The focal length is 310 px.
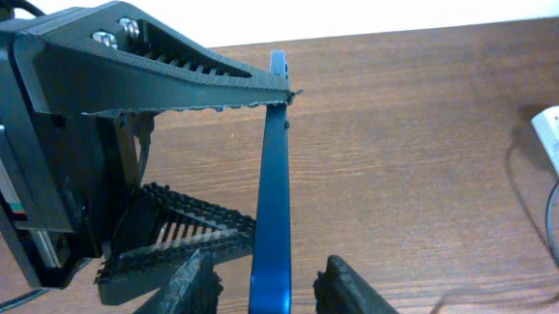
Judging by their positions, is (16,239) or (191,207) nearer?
(16,239)

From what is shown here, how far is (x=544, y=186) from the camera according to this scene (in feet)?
1.378

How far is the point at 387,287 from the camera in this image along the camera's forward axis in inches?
14.37

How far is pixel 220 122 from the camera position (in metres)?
0.457

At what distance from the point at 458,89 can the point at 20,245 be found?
1.785 ft

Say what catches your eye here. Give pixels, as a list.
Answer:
- phone (273, 193)

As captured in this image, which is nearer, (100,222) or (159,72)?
(159,72)

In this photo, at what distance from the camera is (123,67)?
0.089m

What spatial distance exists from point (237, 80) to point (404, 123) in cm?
40.2

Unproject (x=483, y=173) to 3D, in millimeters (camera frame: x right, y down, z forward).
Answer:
(273, 22, 427)

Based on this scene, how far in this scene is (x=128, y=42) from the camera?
0.116m

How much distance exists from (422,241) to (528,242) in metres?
0.129

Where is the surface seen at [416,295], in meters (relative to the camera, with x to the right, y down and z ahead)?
(0.156, 0.158, 0.362)

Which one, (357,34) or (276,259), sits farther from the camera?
(357,34)

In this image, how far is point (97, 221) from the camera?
0.138 metres

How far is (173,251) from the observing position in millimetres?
146

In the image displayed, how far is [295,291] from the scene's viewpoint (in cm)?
36.2

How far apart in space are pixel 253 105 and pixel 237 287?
0.302 metres
